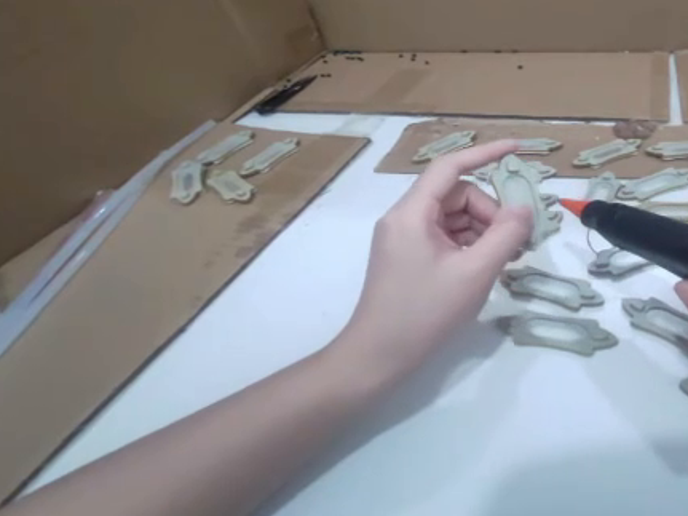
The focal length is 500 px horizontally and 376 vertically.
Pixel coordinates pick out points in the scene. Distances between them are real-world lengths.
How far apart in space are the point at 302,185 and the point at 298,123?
5.21 inches

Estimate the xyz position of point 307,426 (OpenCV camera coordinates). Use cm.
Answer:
(-0.8, 7.8, 23.8)

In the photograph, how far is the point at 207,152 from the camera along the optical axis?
0.504 m

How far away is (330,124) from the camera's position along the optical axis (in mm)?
507

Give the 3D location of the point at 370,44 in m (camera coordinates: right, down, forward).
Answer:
(0.016, -0.358, 0.620)

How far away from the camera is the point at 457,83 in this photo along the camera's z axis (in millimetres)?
495

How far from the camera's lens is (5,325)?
0.426 metres

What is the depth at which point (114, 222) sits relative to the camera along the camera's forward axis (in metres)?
0.468

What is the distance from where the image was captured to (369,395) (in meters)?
0.233

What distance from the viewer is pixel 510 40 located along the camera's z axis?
1.707 ft

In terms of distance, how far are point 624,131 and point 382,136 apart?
22.1cm

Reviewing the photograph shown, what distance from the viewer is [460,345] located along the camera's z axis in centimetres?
30.1

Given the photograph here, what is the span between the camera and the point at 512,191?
23.7 cm

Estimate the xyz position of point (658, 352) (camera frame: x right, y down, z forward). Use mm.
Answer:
(153, 67, 249)
